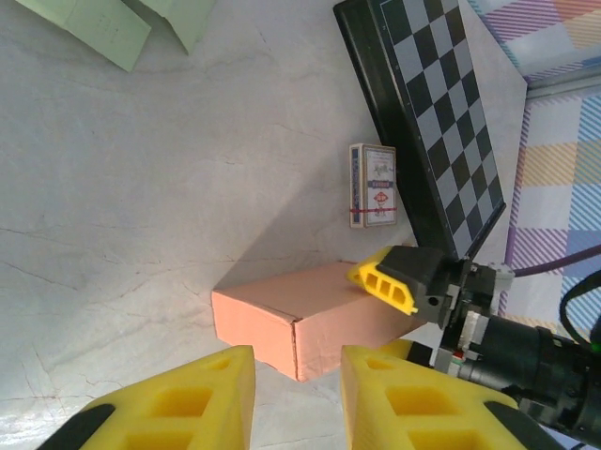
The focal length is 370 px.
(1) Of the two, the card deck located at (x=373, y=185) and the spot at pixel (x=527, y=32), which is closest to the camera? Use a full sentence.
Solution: Of the two, the card deck located at (x=373, y=185) and the spot at pixel (x=527, y=32), the one nearest the camera is the card deck located at (x=373, y=185).
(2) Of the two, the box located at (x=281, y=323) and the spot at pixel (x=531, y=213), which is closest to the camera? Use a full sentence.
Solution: Of the two, the box located at (x=281, y=323) and the spot at pixel (x=531, y=213), the one nearest the camera is the box located at (x=281, y=323).
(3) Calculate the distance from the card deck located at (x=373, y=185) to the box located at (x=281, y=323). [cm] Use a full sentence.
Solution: Between the card deck located at (x=373, y=185) and the box located at (x=281, y=323), the distance is 21.6 cm.
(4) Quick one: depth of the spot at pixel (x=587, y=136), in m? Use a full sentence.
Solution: The distance between the lens and the spot at pixel (x=587, y=136) is 0.700 m.
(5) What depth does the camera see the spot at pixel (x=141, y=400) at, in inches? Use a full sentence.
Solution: From the lens, the spot at pixel (x=141, y=400) is about 2.5 in away.
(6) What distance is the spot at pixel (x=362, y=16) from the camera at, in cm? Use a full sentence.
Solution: From the viewpoint of this photo, the spot at pixel (x=362, y=16) is 35.4 cm away.
